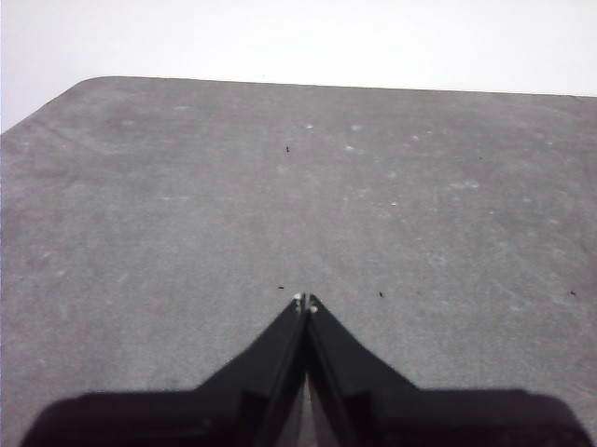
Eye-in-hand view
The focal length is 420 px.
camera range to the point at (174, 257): 33.5 cm
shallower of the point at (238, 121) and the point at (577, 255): the point at (577, 255)
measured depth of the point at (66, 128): 53.8 cm
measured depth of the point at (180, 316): 28.5 cm
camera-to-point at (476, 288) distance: 32.2 cm
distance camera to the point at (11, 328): 26.9 cm
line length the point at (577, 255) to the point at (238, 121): 42.9 cm
